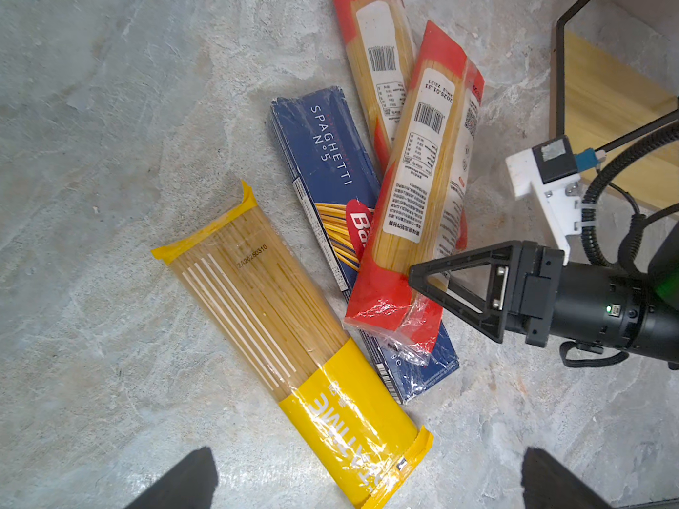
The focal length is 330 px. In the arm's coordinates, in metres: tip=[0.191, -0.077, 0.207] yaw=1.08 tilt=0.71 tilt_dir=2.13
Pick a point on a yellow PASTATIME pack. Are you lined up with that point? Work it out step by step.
Yellow PASTATIME pack: pixel (279, 331)
Going straight down, the gripper lands at: (283, 370)
Error right in the picture ≈ -0.004 m
Error up in the picture ≈ 0.029 m
Picture right, in the arm's axes = (cos(yaw), sin(yaw)) = (cos(1.08), sin(1.08)) = (0.471, 0.882)
Picture up, in the arm's axes = (-sin(yaw), cos(yaw)) = (-0.882, 0.471)
Move = error right · picture right + error up · picture up = -0.004 · (0.471, 0.882) + 0.029 · (-0.882, 0.471) = (-0.027, 0.010) m
Goal = tip + move = (0.191, -0.077) + (-0.027, 0.010) = (0.164, -0.067) m
Length of the move = √((-0.027)² + 0.010²) = 0.029 m
Lined up (within 0.02 m)? 0.029 ≥ 0.02, so no
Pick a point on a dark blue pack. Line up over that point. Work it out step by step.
Dark blue pack: pixel (321, 159)
Going straight down, the gripper lands at: (283, 370)
Error right in the picture ≈ 0.026 m
Error up in the picture ≈ 0.164 m
Picture right, in the arm's axes = (cos(yaw), sin(yaw)) = (cos(1.08), sin(1.08)) = (0.471, 0.882)
Picture up, in the arm's axes = (-sin(yaw), cos(yaw)) = (-0.882, 0.471)
Move = error right · picture right + error up · picture up = 0.026 · (0.471, 0.882) + 0.164 · (-0.882, 0.471) = (-0.132, 0.100) m
Goal = tip + move = (0.191, -0.077) + (-0.132, 0.100) = (0.059, 0.023) m
Length of the move = √((-0.132)² + 0.100²) = 0.166 m
Lined up to begin with (within 0.02 m)? 0.166 ≥ 0.02, so no
